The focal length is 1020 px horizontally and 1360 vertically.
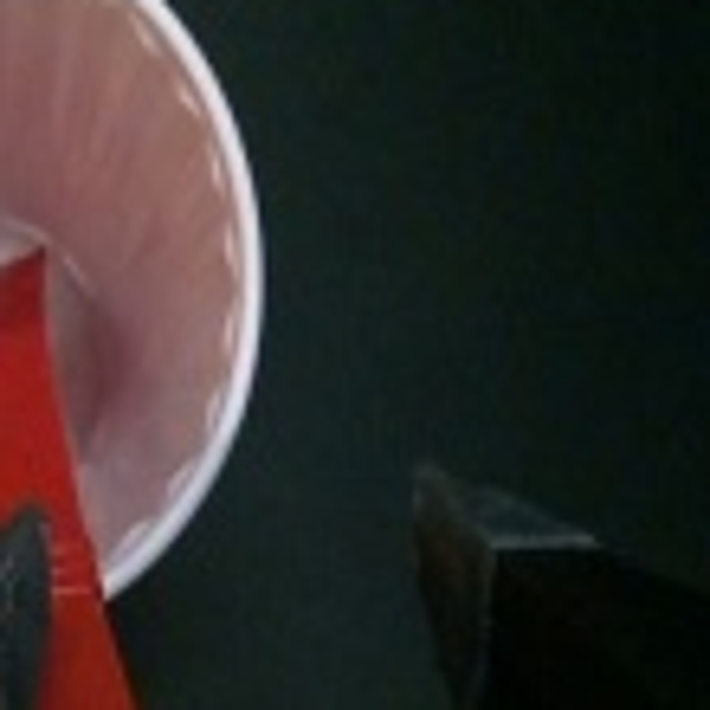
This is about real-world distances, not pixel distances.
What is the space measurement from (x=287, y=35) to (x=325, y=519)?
115 mm

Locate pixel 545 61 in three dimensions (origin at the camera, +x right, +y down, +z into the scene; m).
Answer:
(0.061, -0.072, 0.352)

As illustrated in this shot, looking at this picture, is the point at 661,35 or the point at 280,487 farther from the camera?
the point at 661,35

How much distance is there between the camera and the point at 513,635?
0.12 m

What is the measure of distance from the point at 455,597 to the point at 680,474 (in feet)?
0.73

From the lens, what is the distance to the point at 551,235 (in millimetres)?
340

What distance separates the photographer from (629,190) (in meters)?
0.35

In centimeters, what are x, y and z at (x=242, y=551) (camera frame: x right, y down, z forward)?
(-3.2, 4.2, 28.8)

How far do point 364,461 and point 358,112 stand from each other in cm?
8.4

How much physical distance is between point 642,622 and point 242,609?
0.20 meters

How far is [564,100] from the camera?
351 mm

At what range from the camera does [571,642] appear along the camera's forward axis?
0.10 metres

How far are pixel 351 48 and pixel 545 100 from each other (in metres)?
0.07

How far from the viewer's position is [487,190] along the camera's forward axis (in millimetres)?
336

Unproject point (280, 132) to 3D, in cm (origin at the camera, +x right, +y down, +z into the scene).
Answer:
(-2.3, -5.1, 31.7)

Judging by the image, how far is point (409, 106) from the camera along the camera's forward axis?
33.3 centimetres

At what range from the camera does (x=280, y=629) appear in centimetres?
28.8

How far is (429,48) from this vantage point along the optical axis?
13.37 inches

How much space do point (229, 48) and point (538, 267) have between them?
0.11 meters
